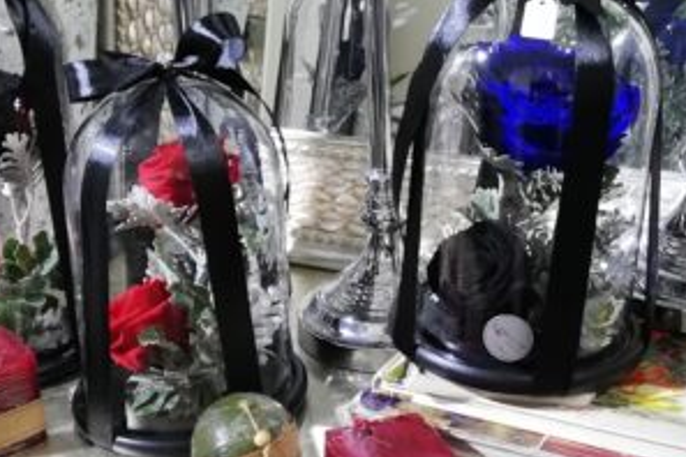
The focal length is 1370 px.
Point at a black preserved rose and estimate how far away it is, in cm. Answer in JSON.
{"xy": [476, 282], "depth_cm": 78.3}
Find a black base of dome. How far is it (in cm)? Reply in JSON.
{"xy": [183, 432], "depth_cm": 79.6}
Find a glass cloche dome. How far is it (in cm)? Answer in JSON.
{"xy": [527, 178], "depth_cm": 80.1}
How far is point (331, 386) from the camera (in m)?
0.885
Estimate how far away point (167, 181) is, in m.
0.792
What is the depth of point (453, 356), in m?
0.784
